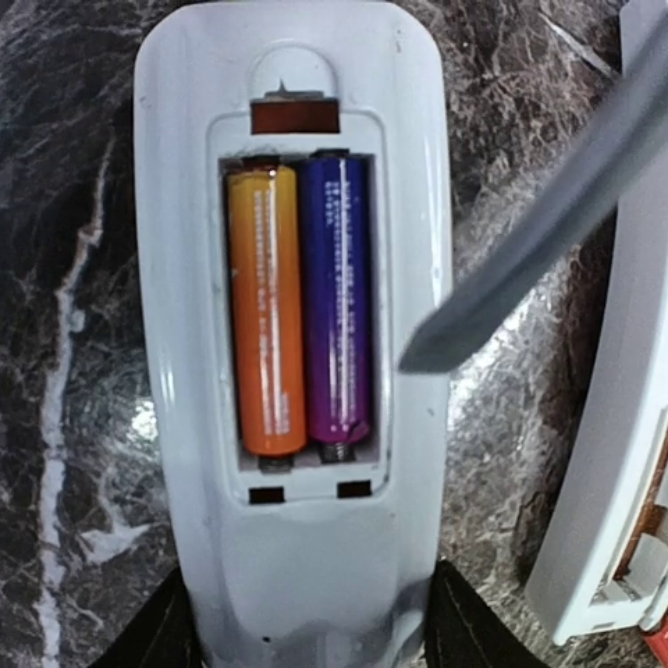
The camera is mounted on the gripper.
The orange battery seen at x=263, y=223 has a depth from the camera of 66 mm.
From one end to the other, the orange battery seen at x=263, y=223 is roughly 43 mm.
